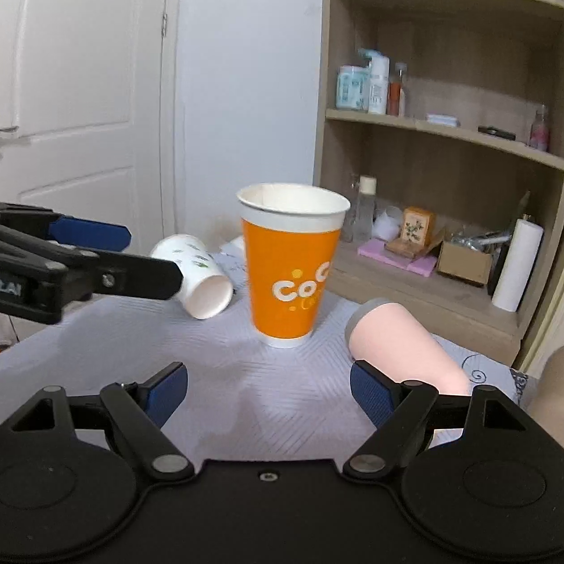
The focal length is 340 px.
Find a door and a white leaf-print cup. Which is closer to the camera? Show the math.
Door: pixel (61, 116), depth ≈ 84.9 cm
White leaf-print cup: pixel (196, 277), depth ≈ 31.3 cm
Compare the depths: 31.3 < 84.9
Answer: white leaf-print cup
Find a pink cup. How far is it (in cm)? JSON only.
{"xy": [401, 344], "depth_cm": 23.1}
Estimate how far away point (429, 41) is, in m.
0.572
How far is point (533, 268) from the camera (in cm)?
48.2
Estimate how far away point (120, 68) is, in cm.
94.7
